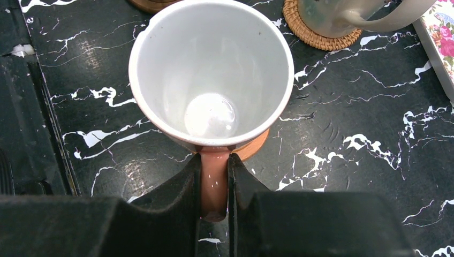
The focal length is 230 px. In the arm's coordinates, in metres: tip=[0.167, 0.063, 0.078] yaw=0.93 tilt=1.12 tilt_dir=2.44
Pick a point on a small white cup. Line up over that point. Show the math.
Small white cup: at (211, 69)
Where the gripper would land: (215, 158)
Offset right in the image ≈ -0.003 m
Offset up in the image ≈ 0.059 m
Image right, in the arm's axes = (cos(yaw), sin(yaw)) = (cos(0.93), sin(0.93)) = (0.598, 0.802)
Image up, in the arm's axes = (-sin(yaw), cos(yaw)) = (-0.802, 0.598)
Move = offset right × image right + offset up × image up = -0.003 × (0.598, 0.802) + 0.059 × (-0.802, 0.598) = (-0.049, 0.033) m
Target = tip + move = (0.167, 0.063) + (-0.049, 0.033) = (0.118, 0.096) m
Distance to move = √((-0.049)² + 0.033²) = 0.059 m
Lined up already (within 0.02 m)? 0.059 ≥ 0.02, so no
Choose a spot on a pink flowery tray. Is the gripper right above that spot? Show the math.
Pink flowery tray: at (442, 37)
Where the gripper would land: (215, 158)
Offset right in the image ≈ 0.283 m
Offset up in the image ≈ 0.156 m
Image right, in the arm's axes = (cos(yaw), sin(yaw)) = (cos(0.93), sin(0.93)) = (0.598, 0.802)
Image up, in the arm's axes = (-sin(yaw), cos(yaw)) = (-0.802, 0.598)
Move = offset right × image right + offset up × image up = 0.283 × (0.598, 0.802) + 0.156 × (-0.802, 0.598) = (0.044, 0.320) m
Target = tip + move = (0.167, 0.063) + (0.044, 0.320) = (0.211, 0.383) m
Distance to move = √(0.044² + 0.320²) = 0.323 m
Lined up (within 0.02 m)? 0.323 ≥ 0.02, so no
